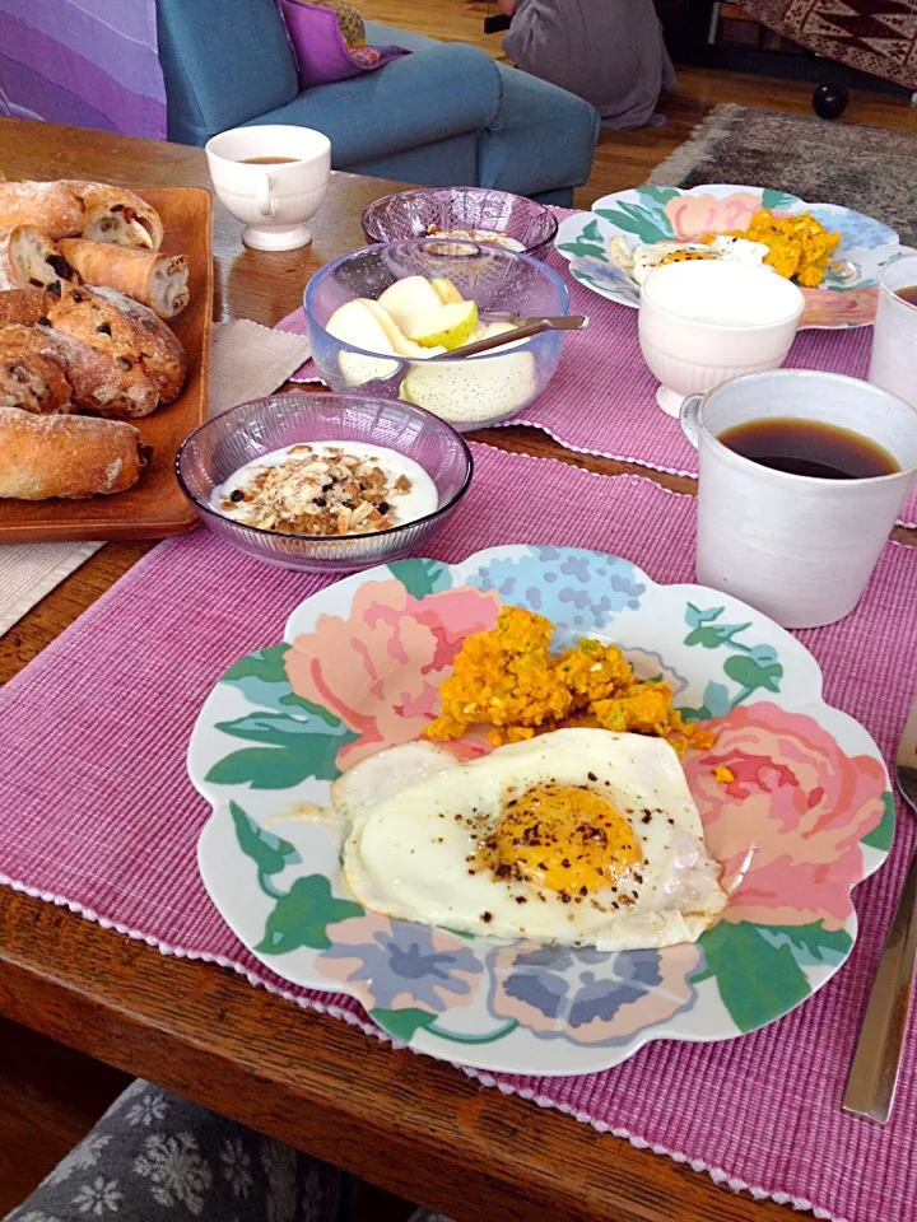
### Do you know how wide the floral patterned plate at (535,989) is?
276 millimeters

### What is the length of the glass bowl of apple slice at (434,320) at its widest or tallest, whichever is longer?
141 millimeters

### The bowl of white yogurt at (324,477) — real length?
141 millimeters

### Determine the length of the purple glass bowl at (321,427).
147 millimeters

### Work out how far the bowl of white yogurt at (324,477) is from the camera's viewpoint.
811 millimeters

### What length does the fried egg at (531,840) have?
150 millimeters

